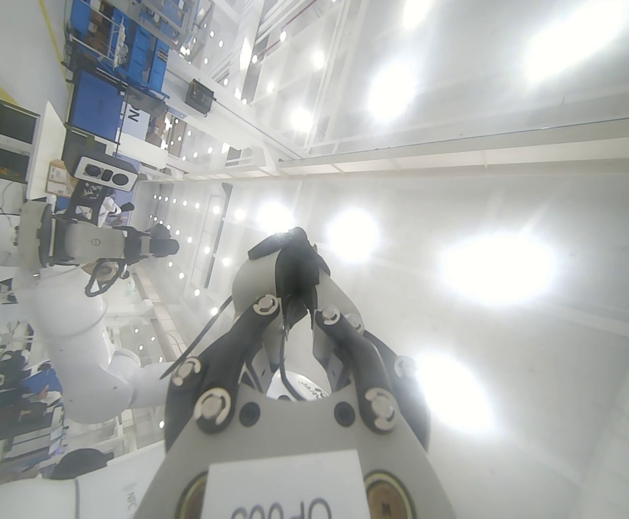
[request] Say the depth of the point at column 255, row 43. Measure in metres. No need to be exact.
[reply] ~5.46 metres
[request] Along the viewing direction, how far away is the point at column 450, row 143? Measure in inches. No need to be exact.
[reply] ~156 inches
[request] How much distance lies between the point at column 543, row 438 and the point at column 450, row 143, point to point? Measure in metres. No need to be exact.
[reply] ~5.26 metres
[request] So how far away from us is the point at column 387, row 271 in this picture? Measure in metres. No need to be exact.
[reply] ~4.58 metres
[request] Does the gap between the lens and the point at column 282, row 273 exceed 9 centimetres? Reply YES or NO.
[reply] YES
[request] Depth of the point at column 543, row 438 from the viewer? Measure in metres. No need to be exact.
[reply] ~3.65 metres
